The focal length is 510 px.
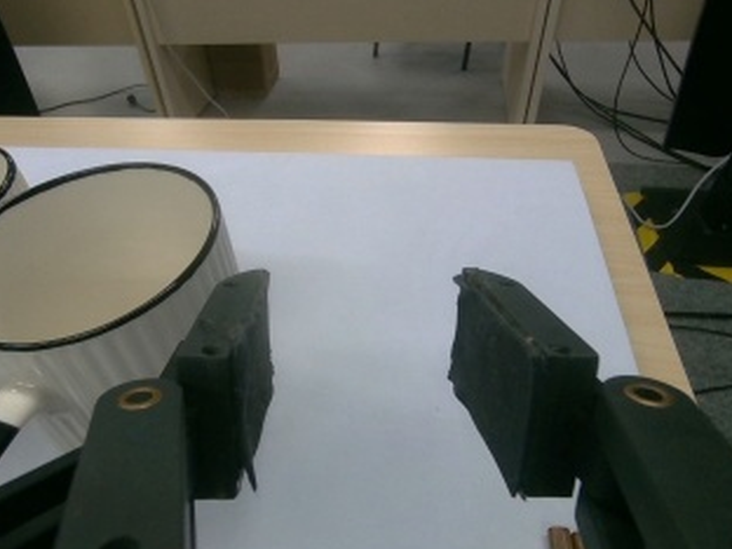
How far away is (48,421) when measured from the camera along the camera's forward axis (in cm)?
14.2

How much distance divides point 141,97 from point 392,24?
118.5 centimetres

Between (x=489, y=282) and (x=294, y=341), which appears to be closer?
(x=489, y=282)

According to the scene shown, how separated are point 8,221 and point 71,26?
5.971ft

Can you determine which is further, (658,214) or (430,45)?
(430,45)

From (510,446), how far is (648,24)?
1.570 m

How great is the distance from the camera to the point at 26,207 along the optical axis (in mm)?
168

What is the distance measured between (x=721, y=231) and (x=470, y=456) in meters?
1.407

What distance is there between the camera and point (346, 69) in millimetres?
2212

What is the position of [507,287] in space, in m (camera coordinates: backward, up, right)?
(-0.094, -0.002, 0.025)

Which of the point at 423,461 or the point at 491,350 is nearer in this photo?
the point at 491,350

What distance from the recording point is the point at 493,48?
91.10 inches

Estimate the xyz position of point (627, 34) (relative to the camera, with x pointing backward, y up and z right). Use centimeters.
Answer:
(-140.7, 63.5, 68.5)

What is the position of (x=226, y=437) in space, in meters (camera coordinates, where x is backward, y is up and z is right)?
(-0.074, -0.024, -0.021)

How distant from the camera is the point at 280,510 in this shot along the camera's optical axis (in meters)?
0.184

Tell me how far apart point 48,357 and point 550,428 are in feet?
0.379

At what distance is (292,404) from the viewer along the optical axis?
21.7 centimetres

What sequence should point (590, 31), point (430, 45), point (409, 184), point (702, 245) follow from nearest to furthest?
point (409, 184), point (702, 245), point (590, 31), point (430, 45)

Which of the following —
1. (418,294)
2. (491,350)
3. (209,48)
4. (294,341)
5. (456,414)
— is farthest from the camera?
(209,48)

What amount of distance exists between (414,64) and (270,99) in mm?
651

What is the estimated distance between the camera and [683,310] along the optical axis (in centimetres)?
115.7

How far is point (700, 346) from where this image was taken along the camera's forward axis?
1094mm

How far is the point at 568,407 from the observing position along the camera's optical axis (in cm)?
7.5
